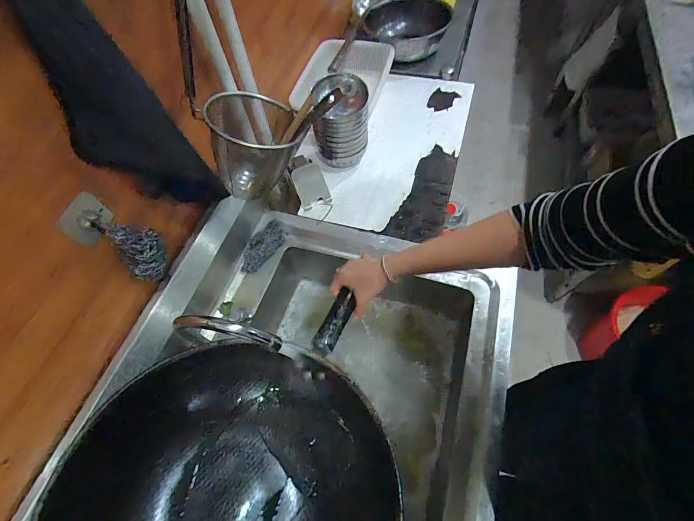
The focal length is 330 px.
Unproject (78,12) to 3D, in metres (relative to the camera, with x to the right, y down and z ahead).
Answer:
(-0.257, -0.238, 0.316)

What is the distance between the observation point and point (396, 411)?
2.286ft

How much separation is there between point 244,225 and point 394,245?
1.138 ft

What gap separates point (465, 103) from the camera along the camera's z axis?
0.861 metres

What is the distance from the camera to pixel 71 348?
0.437m

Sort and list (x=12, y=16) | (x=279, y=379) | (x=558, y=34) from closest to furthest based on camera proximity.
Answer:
1. (x=12, y=16)
2. (x=279, y=379)
3. (x=558, y=34)

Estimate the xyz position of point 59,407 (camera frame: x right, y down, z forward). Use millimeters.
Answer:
(-377, 193, 433)

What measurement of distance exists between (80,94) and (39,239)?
0.173m

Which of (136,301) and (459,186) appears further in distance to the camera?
(459,186)

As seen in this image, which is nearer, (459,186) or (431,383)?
(431,383)

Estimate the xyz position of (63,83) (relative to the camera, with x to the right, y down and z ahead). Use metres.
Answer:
(-0.291, -0.182, 0.338)

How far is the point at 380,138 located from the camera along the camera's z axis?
0.799 meters

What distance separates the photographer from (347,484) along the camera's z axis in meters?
0.441

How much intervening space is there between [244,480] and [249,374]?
13.0 cm

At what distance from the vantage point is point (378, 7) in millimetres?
1004

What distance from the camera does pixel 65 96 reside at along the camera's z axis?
34.6 centimetres

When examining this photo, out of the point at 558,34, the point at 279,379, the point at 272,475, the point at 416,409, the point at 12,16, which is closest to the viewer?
the point at 12,16

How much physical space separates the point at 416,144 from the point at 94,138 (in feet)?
2.099

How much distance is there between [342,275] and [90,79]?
389mm

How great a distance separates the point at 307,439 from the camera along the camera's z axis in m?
0.465

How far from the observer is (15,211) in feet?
1.192

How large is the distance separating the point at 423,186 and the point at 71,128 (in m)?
0.615

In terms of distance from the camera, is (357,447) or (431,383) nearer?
(357,447)
